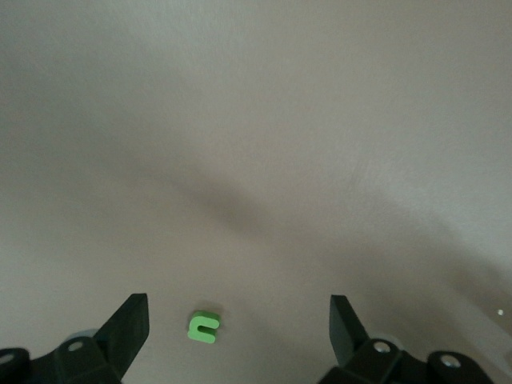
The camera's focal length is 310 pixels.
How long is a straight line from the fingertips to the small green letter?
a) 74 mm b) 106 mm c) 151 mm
b
